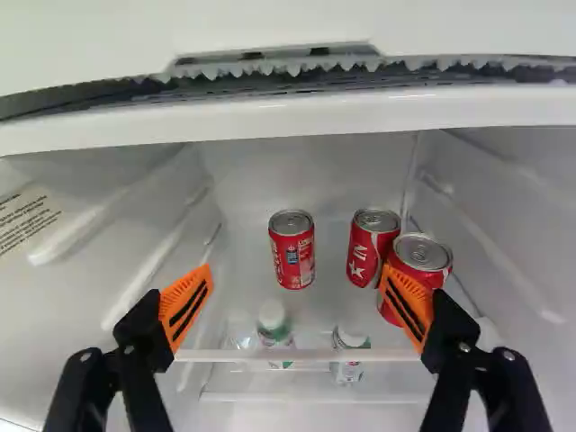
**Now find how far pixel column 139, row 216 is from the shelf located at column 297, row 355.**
23.3 cm

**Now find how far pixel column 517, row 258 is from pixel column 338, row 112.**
24.7 cm

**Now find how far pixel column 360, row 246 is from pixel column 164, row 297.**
20.6 cm

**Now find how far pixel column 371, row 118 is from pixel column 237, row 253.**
43.0 cm

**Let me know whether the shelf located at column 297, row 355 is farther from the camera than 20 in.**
no

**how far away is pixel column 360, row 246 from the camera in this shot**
26.2 cm

